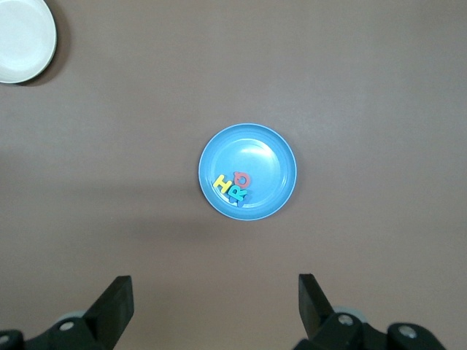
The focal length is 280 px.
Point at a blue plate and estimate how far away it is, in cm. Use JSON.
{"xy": [246, 173], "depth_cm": 58.8}
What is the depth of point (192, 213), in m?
0.606
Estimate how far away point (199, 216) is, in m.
0.606
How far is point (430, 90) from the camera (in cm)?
56.5
